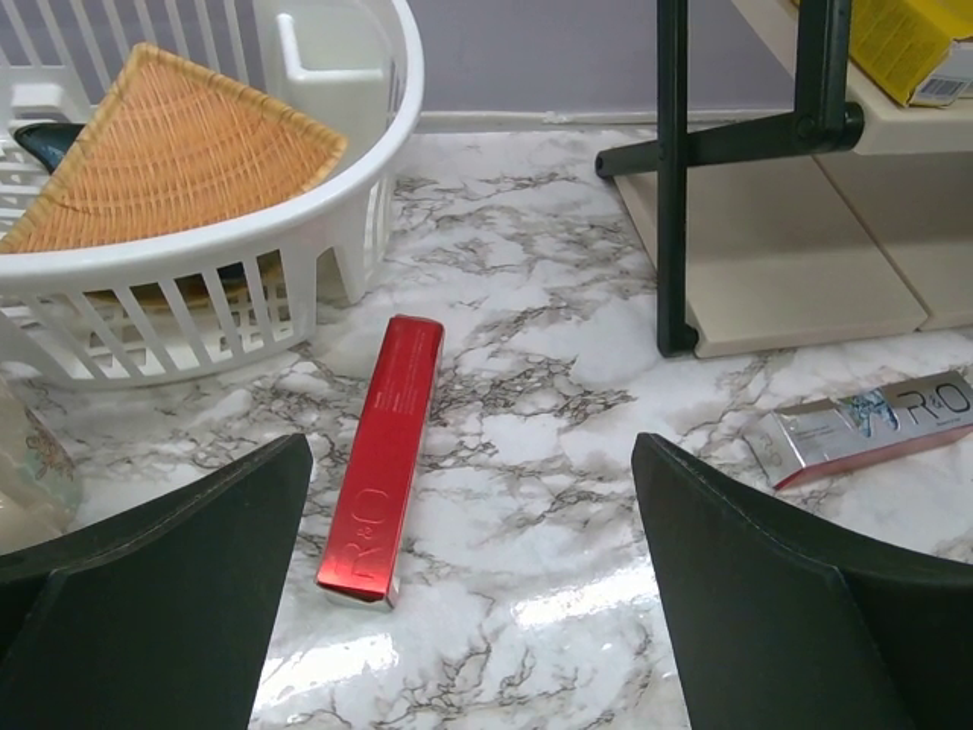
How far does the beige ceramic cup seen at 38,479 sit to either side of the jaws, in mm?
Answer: That's 236 mm to the left.
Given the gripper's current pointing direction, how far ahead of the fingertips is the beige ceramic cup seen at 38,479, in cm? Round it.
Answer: That'd be 8 cm.
